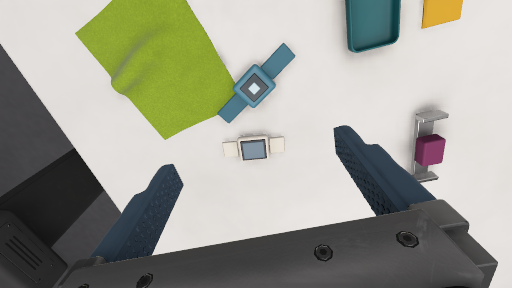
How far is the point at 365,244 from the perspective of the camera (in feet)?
0.18

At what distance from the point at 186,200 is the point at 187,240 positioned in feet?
0.41

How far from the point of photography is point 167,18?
31.5cm

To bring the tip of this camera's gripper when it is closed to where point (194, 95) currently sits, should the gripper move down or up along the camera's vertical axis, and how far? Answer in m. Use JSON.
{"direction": "up", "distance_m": 0.090}

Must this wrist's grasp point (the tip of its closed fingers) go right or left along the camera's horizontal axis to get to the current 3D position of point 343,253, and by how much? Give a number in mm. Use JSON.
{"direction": "right", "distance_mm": 24}

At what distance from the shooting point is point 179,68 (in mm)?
346

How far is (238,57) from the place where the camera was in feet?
1.11

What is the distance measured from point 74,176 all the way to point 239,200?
52.8 cm

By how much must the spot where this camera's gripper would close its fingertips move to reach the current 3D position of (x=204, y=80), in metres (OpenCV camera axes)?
(-0.081, -0.111, 0.200)

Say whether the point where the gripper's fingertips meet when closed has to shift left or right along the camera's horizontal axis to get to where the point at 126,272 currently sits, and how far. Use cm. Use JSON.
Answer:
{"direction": "left", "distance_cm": 3.7}

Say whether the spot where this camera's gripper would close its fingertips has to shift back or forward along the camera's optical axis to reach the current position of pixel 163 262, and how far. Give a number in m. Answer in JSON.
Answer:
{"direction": "back", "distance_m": 0.087}

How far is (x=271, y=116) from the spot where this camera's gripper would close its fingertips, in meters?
0.24

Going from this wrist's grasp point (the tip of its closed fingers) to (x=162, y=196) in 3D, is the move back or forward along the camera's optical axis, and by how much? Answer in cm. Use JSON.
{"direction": "back", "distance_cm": 2.0}

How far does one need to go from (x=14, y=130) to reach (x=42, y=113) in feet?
0.71

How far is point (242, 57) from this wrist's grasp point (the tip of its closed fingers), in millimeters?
235

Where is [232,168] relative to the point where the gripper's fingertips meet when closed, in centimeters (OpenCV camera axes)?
(-4.4, 3.8, 28.0)

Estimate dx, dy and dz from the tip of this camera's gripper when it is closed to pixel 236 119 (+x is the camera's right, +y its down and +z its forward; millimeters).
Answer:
(-32, -52, 232)

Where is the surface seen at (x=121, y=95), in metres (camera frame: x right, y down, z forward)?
(-0.222, -0.080, 0.366)

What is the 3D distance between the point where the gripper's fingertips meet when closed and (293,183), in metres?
0.32

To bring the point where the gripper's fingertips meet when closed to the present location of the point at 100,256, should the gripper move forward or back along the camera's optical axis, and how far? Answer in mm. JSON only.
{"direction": "back", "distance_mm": 65}
